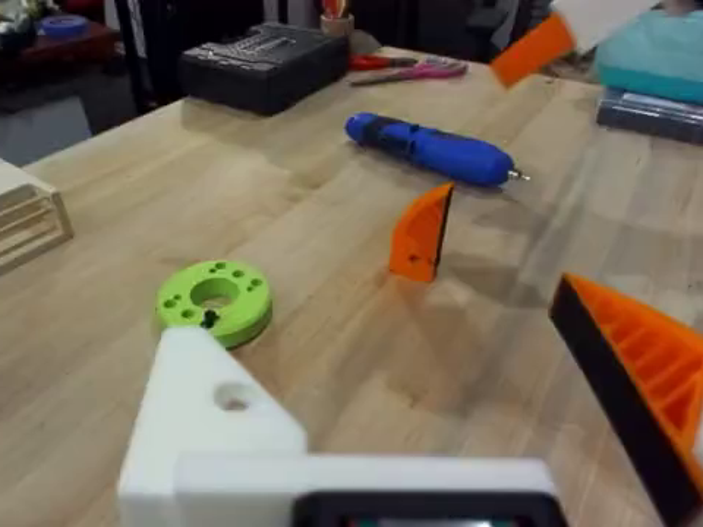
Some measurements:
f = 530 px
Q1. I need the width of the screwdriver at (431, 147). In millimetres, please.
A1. 44 mm

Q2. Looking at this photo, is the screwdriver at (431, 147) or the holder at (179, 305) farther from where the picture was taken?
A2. The screwdriver

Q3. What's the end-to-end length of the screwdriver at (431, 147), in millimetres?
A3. 214 mm

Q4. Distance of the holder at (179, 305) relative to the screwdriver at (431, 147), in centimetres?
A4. 33.8 cm

